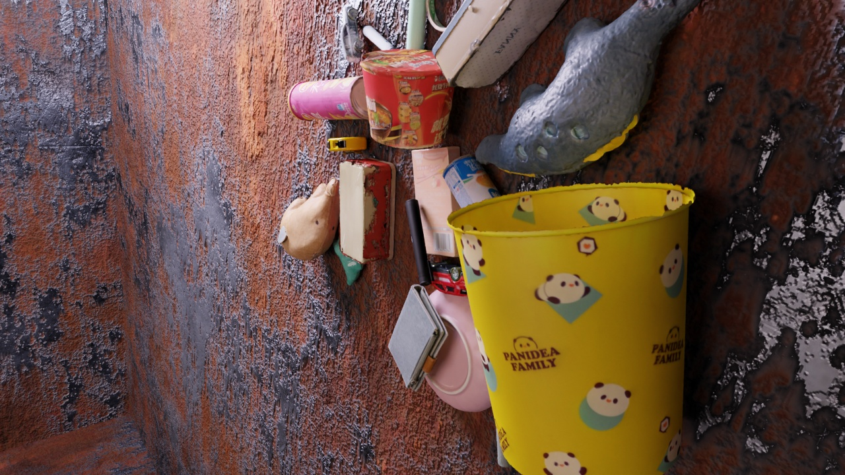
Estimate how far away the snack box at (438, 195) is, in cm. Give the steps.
Endpoints: (435, 147), (435, 255)
Real span ≈ 15.8 cm
Span in the image = 255 − 147 = 108 px
Focal length ≈ 610 px
Depth = focal length × real span ÷ span in the image = 610 × 15.8 ÷ 108 = 89.2 cm
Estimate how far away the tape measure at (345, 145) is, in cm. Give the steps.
Endpoints: (328, 145), (366, 143)
Real span ≈ 6.6 cm
Span in the image = √((366 − 328)² + (145 − 143)²) = 38 px
Depth = focal length × real span ÷ span in the image = 610 × 6.6 ÷ 38 = 105.9 cm
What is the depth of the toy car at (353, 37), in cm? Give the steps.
Endpoints: (346, 6), (357, 63)
Real span ≈ 9.4 cm
Span in the image = √((357 − 346)² + (63 − 6)²) = 58 px
Depth = focal length × real span ÷ span in the image = 610 × 9.4 ÷ 58 = 98.9 cm
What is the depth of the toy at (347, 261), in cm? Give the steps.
Endpoints: (338, 237), (355, 281)
Real span ≈ 8.7 cm
Span in the image = √((355 − 338)² + (281 − 237)²) = 47 px
Depth = focal length × real span ÷ span in the image = 610 × 8.7 ÷ 47 = 112.9 cm
